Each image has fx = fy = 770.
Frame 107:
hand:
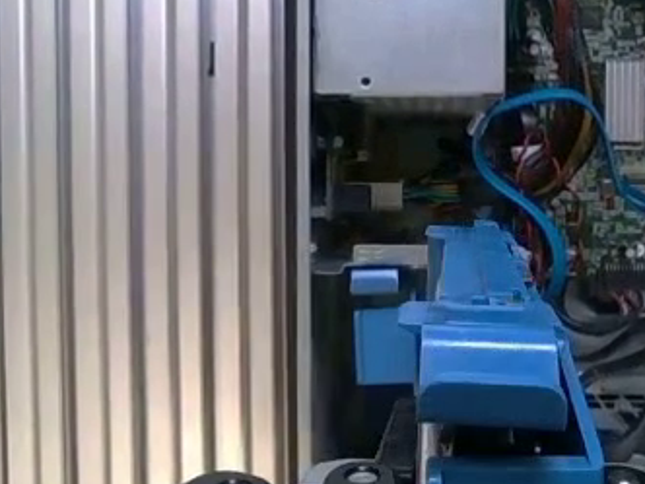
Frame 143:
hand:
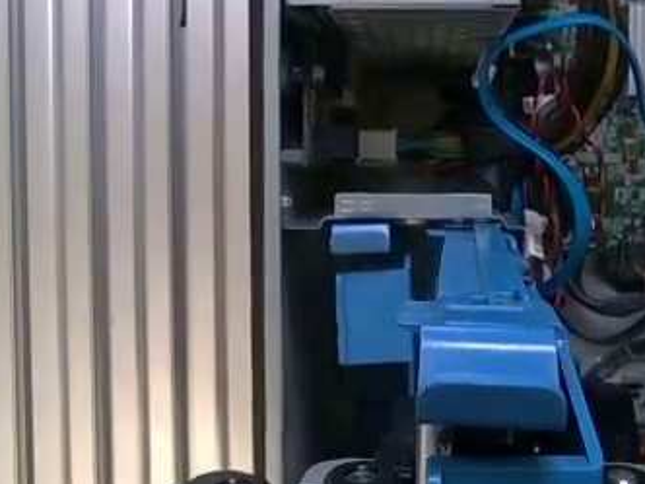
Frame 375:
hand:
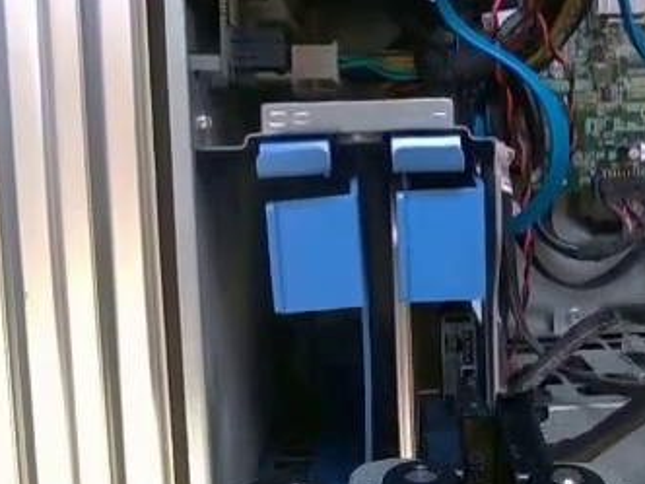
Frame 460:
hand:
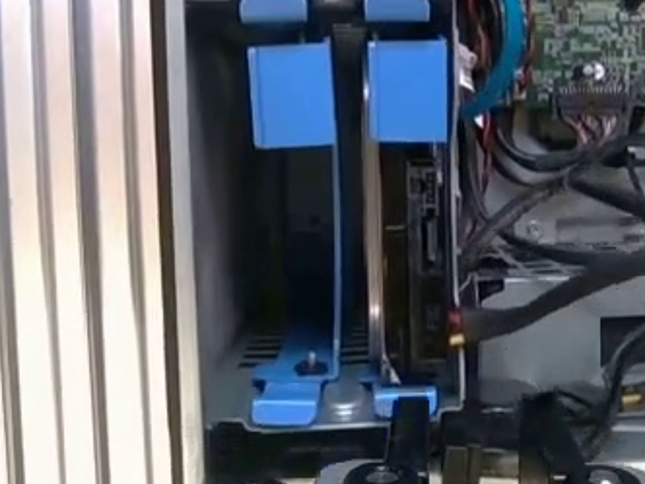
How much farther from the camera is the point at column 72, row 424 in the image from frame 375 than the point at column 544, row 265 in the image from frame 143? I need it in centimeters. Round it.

5 centimeters

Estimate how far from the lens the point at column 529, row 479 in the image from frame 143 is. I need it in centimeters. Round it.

11 centimeters

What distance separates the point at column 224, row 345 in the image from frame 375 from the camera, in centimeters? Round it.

20 centimeters

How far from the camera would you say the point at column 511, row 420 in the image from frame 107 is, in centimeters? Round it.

11 centimeters

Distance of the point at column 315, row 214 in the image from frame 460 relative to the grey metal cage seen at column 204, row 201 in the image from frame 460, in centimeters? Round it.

13 centimeters

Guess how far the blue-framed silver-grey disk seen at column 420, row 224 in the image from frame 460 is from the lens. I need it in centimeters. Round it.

21 centimeters

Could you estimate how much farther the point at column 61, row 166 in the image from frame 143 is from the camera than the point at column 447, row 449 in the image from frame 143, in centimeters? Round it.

27 centimeters

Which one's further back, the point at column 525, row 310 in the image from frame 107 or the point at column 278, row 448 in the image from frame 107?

The point at column 278, row 448 in the image from frame 107

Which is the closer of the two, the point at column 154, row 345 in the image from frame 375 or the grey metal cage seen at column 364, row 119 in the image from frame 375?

The grey metal cage seen at column 364, row 119 in the image from frame 375

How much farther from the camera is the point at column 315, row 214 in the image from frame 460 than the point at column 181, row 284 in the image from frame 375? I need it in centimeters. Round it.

18 centimeters

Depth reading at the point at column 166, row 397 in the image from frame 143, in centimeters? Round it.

38 centimeters

